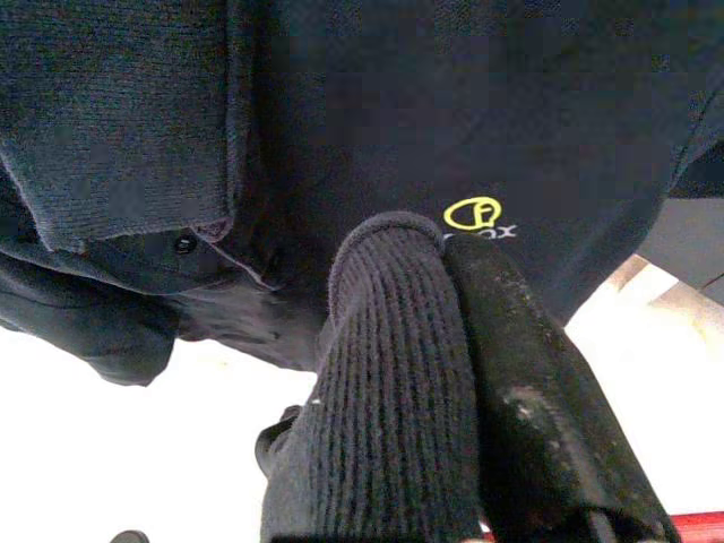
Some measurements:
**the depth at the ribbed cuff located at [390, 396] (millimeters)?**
55mm

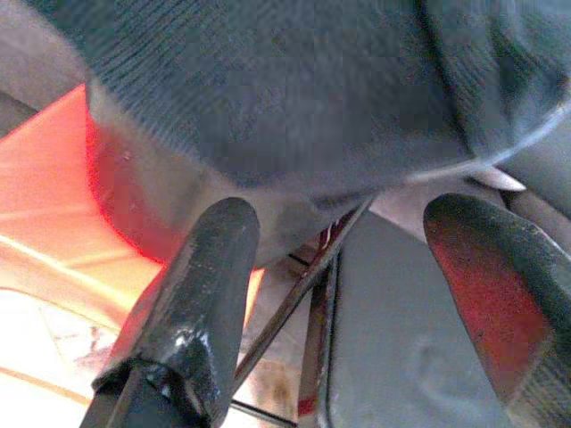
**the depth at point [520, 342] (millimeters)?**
63mm

